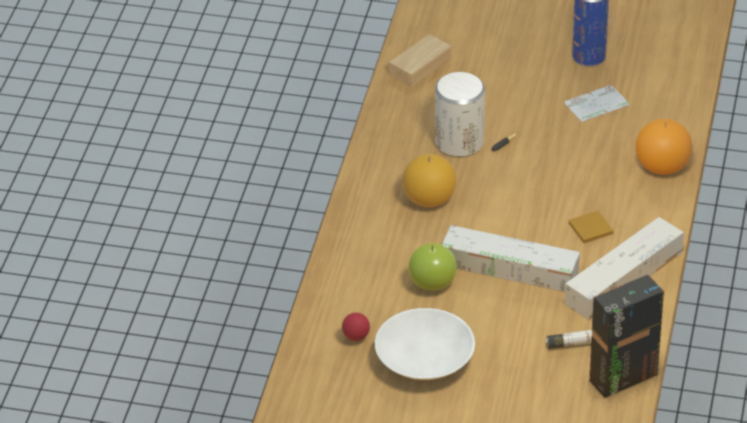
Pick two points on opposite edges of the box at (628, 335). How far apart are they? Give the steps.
True size ≈ 9.8 cm
Endpoints: (591, 334), (660, 337)
Apparent size = √((660 - 591)² + (337 - 334)²) = 69 px
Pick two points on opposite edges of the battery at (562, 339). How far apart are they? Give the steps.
True size ≈ 6.3 cm
Endpoints: (546, 342), (590, 336)
Apparent size = √((590 - 546)² + (342 - 336)²) = 44 px
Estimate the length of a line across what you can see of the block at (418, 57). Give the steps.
True size ≈ 5.2 cm
Endpoints: (410, 47), (429, 73)
Apparent size = √((429 - 410)² + (73 - 47)²) = 32 px
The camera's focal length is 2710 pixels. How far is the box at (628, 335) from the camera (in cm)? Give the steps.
Depth = focal length · true size / apparent size = 2710 · 9.8 / 69 = 384.9 cm
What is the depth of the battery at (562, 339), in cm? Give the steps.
Depth = focal length · true size / apparent size = 2710 · 6.3 / 44 = 388.0 cm
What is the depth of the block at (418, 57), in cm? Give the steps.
Depth = focal length · true size / apparent size = 2710 · 5.2 / 32 = 440.4 cm
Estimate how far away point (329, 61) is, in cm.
557.2
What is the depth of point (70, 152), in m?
5.369
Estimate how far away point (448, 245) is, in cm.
386.3
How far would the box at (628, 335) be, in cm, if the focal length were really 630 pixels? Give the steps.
Depth = focal length · true size / apparent size = 630 · 9.8 / 69 = 89.5 cm
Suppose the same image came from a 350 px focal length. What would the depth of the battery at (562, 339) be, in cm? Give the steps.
Depth = focal length · true size / apparent size = 350 · 6.3 / 44 = 50.1 cm
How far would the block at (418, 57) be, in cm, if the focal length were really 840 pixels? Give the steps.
Depth = focal length · true size / apparent size = 840 · 5.2 / 32 = 136.5 cm
